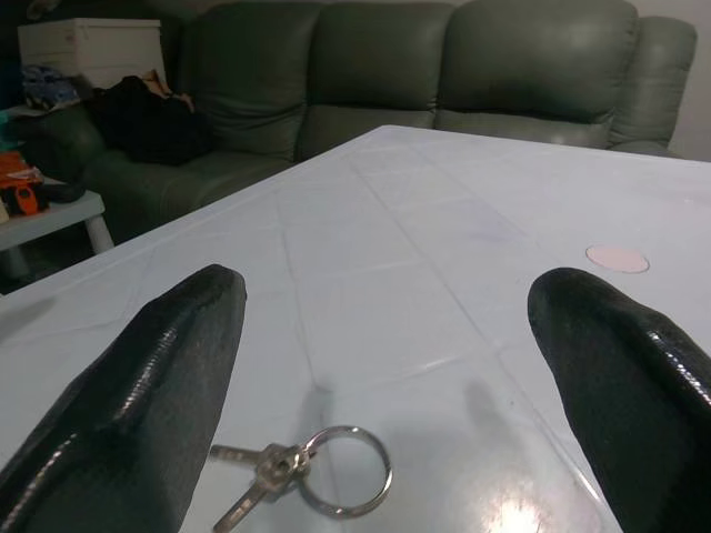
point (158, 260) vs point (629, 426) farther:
point (158, 260)
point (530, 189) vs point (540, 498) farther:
point (530, 189)
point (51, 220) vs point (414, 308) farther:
point (51, 220)
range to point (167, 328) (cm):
7
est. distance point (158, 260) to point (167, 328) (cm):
31
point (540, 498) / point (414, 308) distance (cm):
14
